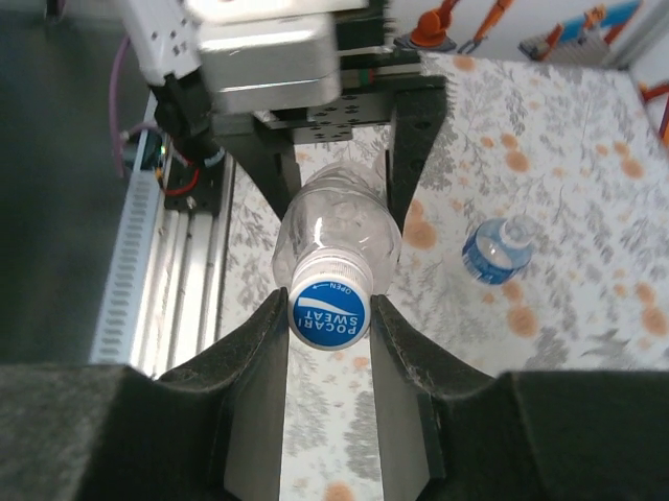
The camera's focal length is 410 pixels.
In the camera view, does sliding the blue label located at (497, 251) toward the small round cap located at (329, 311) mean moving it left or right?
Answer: left
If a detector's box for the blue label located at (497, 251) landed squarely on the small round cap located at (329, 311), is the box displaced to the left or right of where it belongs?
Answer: left
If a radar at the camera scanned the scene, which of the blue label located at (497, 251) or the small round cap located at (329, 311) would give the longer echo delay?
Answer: the blue label
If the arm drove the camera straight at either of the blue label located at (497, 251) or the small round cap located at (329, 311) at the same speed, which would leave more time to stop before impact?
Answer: the blue label
